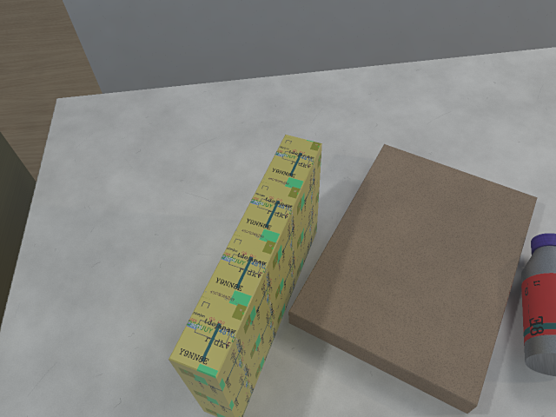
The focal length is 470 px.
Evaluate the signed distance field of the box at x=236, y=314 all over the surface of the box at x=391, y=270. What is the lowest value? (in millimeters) 7
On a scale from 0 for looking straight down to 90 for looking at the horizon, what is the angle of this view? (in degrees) 36
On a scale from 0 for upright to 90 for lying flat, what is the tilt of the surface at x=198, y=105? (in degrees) 90
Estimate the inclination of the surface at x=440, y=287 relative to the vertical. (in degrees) 90
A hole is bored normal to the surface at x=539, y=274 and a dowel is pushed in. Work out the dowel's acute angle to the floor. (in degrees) 45
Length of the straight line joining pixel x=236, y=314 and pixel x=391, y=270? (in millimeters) 188
